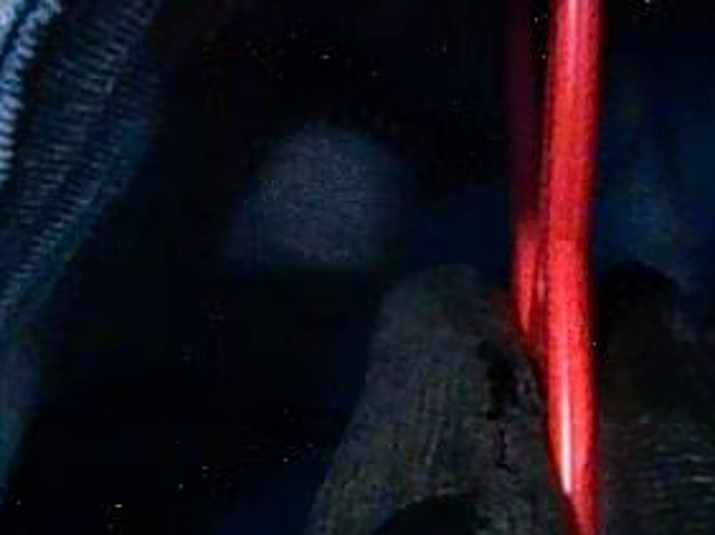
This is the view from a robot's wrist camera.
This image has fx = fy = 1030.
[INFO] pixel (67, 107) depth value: 79 millimeters
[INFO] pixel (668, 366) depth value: 70 millimeters
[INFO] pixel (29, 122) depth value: 77 millimeters
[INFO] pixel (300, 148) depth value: 124 millimeters
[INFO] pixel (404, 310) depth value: 80 millimeters
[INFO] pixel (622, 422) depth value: 66 millimeters
